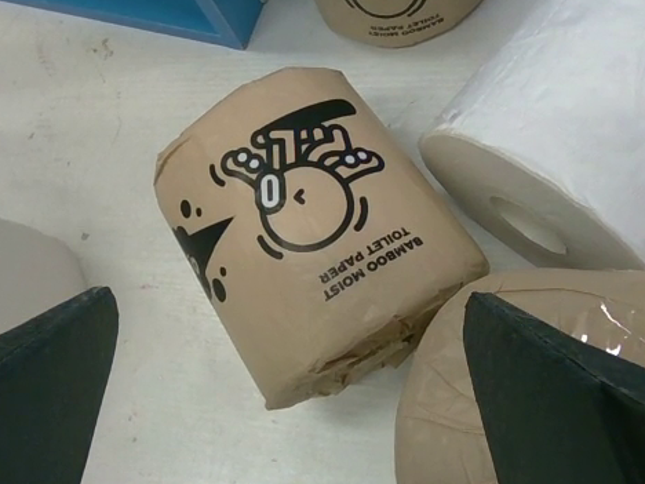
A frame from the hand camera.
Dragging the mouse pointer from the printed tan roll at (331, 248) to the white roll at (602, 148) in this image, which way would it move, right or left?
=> right
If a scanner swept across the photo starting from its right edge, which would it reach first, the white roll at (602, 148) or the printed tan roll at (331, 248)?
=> the white roll
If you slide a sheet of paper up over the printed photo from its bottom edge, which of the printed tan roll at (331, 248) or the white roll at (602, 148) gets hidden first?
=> the printed tan roll
